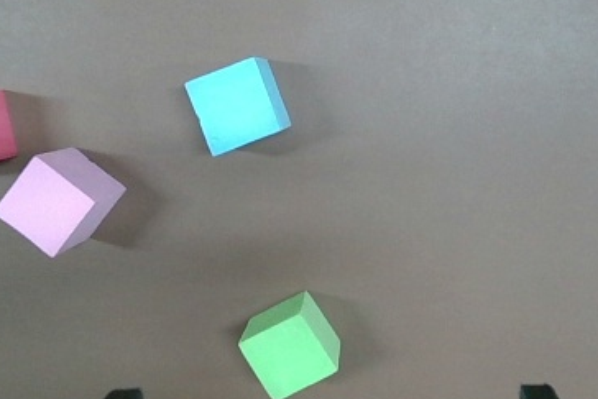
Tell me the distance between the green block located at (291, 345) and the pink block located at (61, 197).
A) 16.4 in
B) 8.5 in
B
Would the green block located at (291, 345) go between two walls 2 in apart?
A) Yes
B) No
B
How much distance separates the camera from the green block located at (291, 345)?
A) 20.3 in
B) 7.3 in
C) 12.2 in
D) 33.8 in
A
